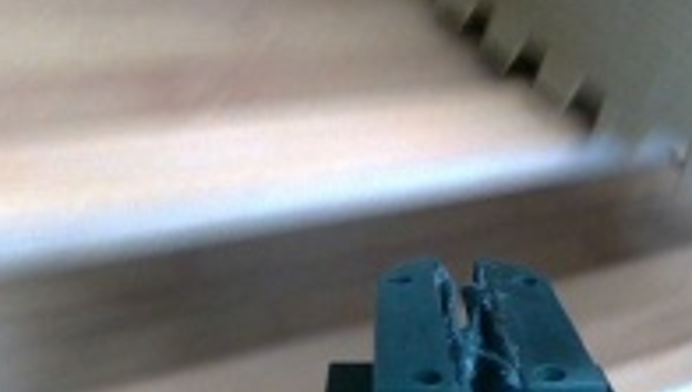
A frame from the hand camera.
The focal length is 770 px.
### Relative to the camera, is the spot at pixel 234,291 farther off than the spot at pixel 485,51? Answer in JSON.
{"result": true}

### What's the distance to the spot at pixel 337,181 from the camera position? Use mm. Answer in JSON.
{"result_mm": 145}

### How far back from the lens is the spot at pixel 298,263? Use mm. Answer in JSON.
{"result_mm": 374}

### Of the two, the spot at pixel 47,358 and the spot at pixel 330,15, which is closest to the camera? Answer in JSON.
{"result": "spot at pixel 330,15"}

### Say whether the spot at pixel 506,121 is located less than 80 millimeters from the camera that shot this. Answer in JSON.
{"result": false}

